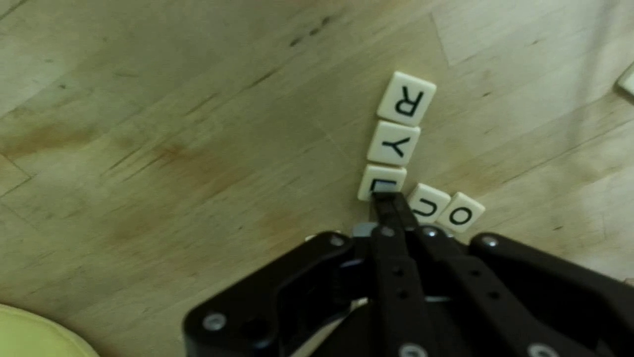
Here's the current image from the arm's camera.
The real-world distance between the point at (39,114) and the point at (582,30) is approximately 0.212 metres.
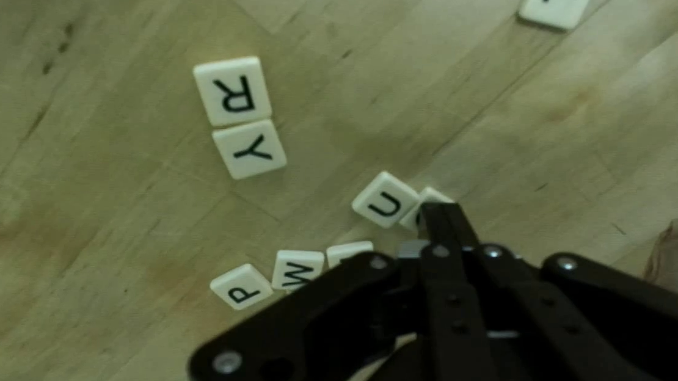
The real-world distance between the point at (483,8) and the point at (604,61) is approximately 0.049 metres.
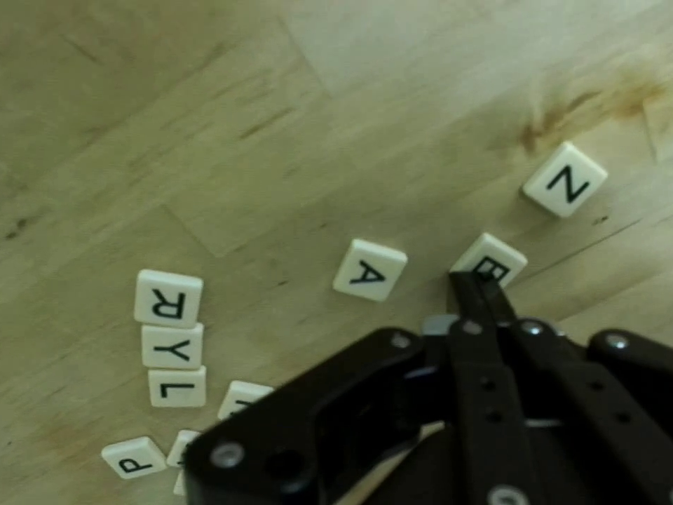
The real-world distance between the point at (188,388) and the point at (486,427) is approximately 0.131 metres.
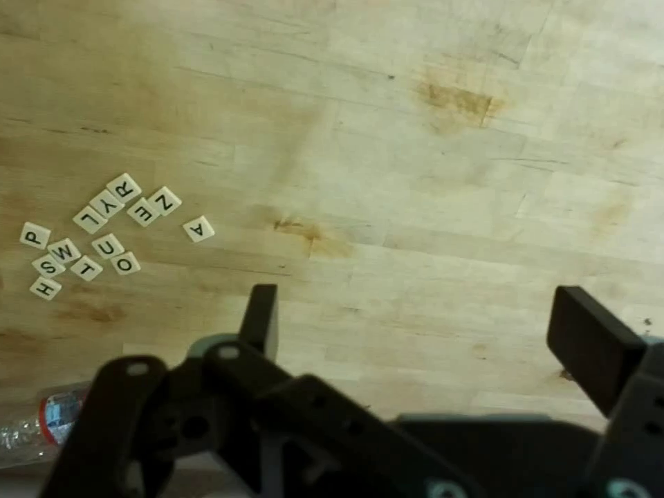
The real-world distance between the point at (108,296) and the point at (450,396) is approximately 0.360 metres.
